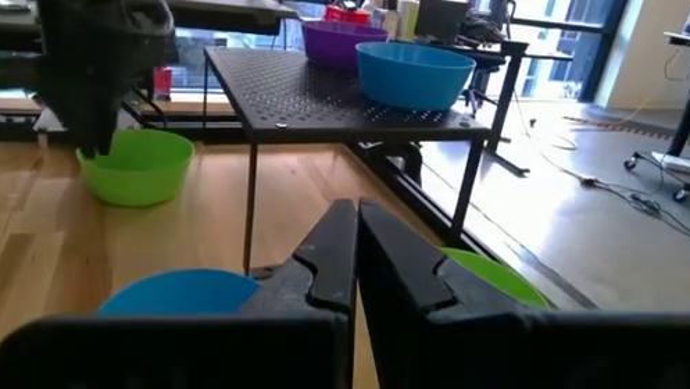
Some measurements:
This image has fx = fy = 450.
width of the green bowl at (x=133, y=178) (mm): 105
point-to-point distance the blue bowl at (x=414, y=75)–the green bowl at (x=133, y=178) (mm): 291
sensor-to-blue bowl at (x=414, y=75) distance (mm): 415
